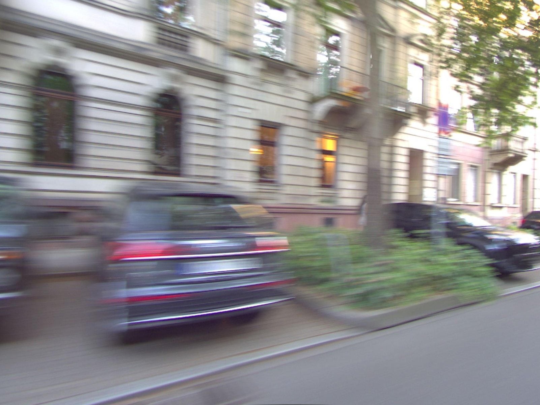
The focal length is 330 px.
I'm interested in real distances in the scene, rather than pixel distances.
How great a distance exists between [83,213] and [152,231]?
6192 millimetres

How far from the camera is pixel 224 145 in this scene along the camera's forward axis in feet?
32.8

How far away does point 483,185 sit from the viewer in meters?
17.4

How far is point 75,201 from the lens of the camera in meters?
8.08

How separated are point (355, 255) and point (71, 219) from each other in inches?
267

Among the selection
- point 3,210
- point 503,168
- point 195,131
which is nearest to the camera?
point 3,210

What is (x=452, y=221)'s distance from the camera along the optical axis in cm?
733

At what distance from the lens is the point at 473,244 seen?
6998 mm

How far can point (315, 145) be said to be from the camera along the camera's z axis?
11.6 metres

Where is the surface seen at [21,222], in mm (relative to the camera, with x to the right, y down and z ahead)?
(-2942, 231, 4164)

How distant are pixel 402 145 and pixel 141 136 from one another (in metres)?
10.3

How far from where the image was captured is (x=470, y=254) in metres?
5.62

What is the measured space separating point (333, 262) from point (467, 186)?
14.9 m

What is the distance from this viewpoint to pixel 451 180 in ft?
55.1

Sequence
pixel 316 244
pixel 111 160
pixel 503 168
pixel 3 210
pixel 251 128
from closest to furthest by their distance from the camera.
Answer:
pixel 3 210, pixel 316 244, pixel 111 160, pixel 251 128, pixel 503 168

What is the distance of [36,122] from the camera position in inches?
505

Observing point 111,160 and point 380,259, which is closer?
point 380,259

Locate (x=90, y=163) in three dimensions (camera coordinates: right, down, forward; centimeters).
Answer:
(-427, -91, 830)

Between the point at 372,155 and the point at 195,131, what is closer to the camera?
the point at 372,155

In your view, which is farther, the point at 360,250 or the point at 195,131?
the point at 195,131

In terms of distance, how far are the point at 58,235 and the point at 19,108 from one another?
2.82 m

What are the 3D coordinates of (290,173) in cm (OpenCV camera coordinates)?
(70, -92, 1105)

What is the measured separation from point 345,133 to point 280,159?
3.00 meters
